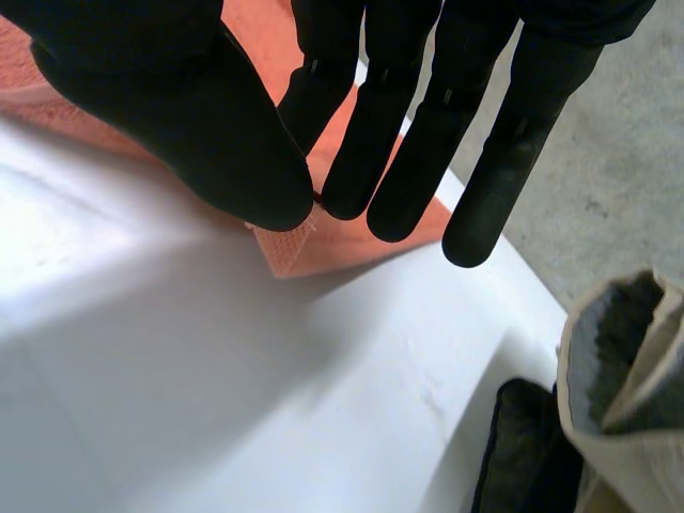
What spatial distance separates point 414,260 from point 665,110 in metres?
0.363

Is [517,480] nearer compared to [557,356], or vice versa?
[517,480]

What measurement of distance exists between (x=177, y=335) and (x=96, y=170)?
8.2cm

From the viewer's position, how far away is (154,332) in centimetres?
15.6

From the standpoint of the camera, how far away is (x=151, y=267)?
0.172 m

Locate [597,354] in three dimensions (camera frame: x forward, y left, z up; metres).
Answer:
(0.214, -0.133, -0.052)

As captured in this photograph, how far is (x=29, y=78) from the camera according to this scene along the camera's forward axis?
7.17 inches

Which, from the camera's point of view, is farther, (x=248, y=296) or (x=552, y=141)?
(x=552, y=141)

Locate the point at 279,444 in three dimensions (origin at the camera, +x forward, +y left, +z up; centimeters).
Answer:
(16.4, 2.3, -7.5)

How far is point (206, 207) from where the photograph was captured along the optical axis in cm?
21.2

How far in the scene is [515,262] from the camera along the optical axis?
535 mm

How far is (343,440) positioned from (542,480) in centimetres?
10.7

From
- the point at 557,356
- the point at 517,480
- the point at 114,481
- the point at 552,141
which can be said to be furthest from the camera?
the point at 552,141

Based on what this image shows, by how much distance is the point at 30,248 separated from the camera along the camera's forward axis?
0.144 m

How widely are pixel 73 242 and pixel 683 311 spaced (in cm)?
26.2

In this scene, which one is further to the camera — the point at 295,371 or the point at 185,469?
the point at 295,371

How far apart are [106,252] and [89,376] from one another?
1.97 inches

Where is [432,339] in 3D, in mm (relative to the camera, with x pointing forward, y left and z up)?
(283, -63, -58)

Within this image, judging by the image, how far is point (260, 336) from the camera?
189 mm

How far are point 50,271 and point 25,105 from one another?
0.079 metres

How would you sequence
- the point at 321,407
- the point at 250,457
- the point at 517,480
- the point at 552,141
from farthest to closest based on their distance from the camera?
1. the point at 552,141
2. the point at 517,480
3. the point at 321,407
4. the point at 250,457

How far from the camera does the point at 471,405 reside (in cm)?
26.7

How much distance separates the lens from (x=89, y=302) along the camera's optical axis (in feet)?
0.482
